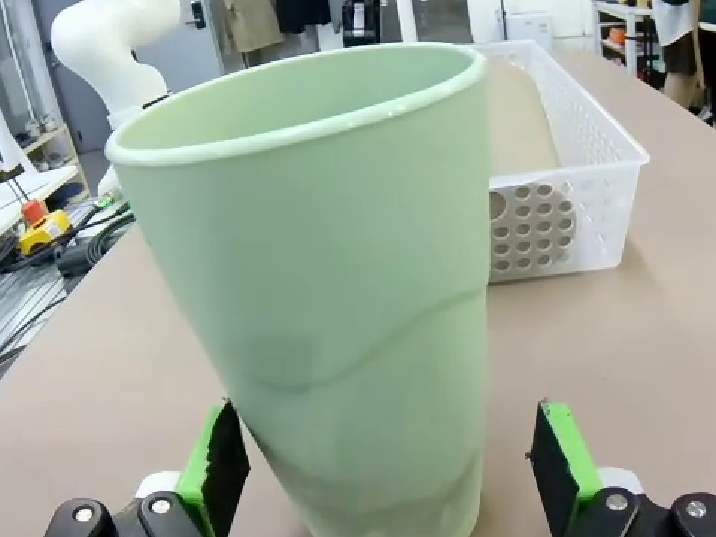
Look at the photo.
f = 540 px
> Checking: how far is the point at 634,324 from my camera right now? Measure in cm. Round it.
~26 cm
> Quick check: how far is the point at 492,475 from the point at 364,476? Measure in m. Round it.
~0.09 m
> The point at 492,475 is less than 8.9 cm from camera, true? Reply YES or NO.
NO
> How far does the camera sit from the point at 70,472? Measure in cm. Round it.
~24 cm
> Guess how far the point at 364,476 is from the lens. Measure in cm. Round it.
~13 cm
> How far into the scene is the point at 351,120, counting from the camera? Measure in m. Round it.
~0.08 m
